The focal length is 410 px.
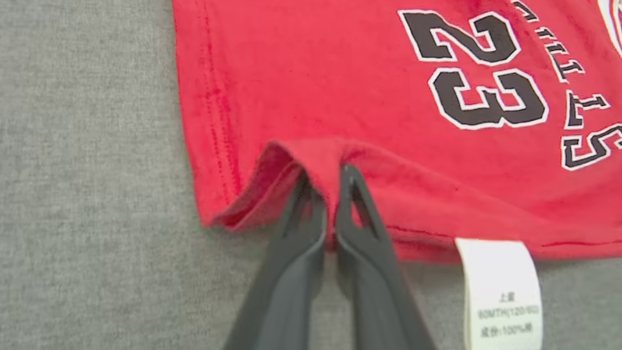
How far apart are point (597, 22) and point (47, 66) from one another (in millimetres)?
412

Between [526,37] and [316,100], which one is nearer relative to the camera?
[316,100]

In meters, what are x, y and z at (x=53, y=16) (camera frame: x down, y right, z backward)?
(-0.076, -0.122, -0.188)

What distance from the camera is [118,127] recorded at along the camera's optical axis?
17.4cm

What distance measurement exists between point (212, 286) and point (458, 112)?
172 millimetres

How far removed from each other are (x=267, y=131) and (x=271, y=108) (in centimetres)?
1.5

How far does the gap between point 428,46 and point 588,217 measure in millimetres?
144

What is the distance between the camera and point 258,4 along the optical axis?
0.765ft

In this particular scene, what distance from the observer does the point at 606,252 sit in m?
0.23

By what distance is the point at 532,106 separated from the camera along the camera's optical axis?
0.865 feet

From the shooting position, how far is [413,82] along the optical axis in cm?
24.4

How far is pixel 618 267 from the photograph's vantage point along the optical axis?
0.765ft

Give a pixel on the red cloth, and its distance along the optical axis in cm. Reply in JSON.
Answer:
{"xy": [319, 51], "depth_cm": 23.2}

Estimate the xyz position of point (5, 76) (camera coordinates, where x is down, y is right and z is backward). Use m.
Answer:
(-0.042, -0.129, -0.169)

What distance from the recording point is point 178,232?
0.538 ft

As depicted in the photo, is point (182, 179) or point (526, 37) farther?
point (526, 37)

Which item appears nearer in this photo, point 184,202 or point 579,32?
point 184,202

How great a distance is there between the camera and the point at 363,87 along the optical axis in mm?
230
